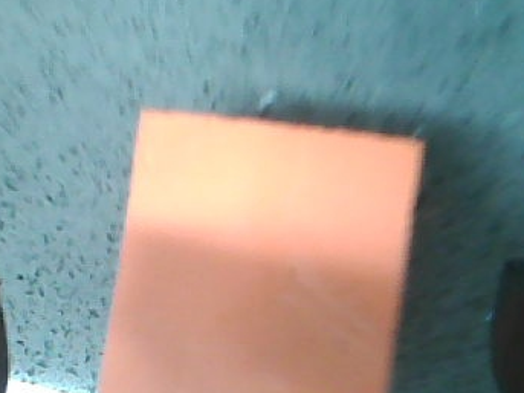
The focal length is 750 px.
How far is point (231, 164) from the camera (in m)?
0.158
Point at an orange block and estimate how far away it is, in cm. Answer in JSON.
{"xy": [257, 303], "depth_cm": 15.3}
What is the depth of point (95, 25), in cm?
23.1
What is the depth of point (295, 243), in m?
0.154
